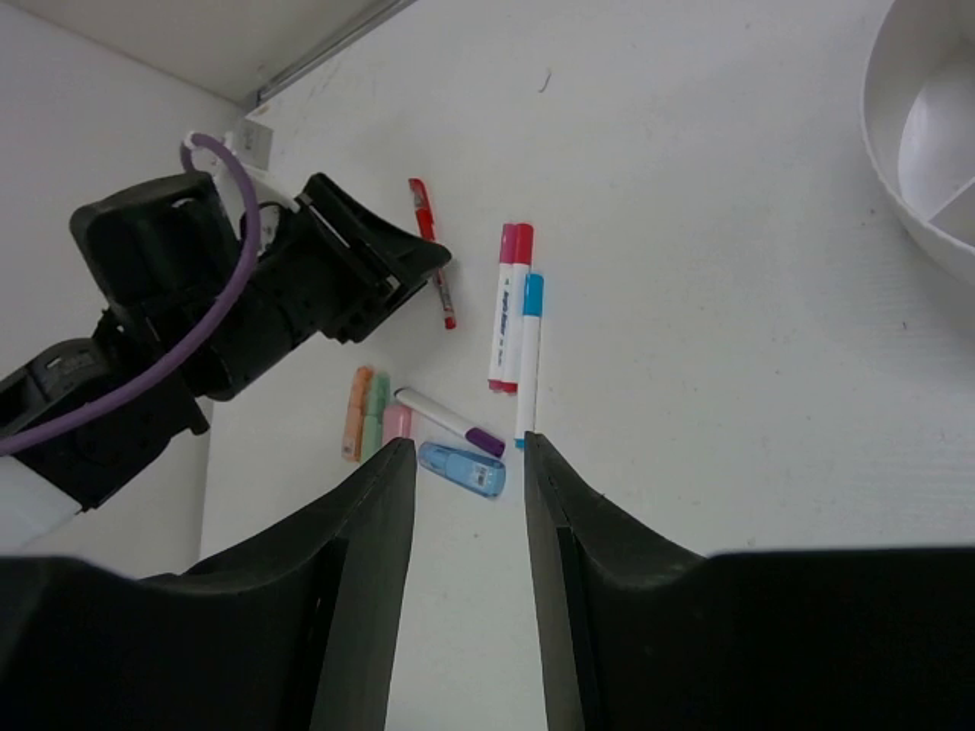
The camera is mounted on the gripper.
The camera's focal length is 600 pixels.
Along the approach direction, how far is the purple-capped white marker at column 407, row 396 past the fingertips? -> 221 millimetres
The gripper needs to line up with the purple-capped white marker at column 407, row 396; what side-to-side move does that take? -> 62 millimetres to the left
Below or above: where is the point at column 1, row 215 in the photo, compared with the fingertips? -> above
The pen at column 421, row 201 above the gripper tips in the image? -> yes
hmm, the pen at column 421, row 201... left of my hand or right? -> left
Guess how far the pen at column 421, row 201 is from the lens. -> 518 millimetres
